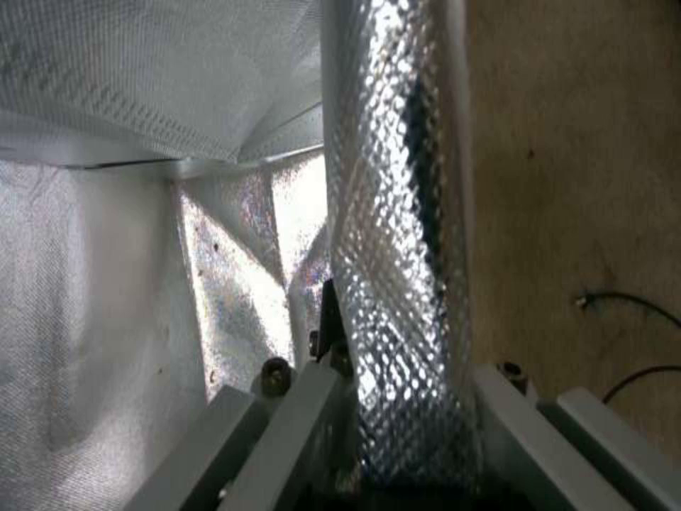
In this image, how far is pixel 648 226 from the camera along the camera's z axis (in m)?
0.669

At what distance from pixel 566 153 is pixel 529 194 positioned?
4.50 inches

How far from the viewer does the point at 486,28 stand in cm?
79.0

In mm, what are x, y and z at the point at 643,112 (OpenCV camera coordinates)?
(648, -232, 730)

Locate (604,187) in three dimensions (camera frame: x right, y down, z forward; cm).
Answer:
(53.4, -10.5, 69.0)

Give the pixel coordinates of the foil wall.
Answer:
(398, 234)

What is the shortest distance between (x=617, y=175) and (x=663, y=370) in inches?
11.47

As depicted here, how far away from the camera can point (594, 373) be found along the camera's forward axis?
0.600 m

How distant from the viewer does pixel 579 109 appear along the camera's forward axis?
0.735m

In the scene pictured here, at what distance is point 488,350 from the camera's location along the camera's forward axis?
61.1cm

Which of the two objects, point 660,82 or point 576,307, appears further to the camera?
point 660,82

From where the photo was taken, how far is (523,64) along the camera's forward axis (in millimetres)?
764

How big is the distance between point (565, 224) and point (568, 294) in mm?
107

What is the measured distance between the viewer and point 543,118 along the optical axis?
727mm

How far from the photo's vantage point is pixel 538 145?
712 mm

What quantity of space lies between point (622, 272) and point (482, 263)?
26.5 centimetres

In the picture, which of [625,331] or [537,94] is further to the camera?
[537,94]
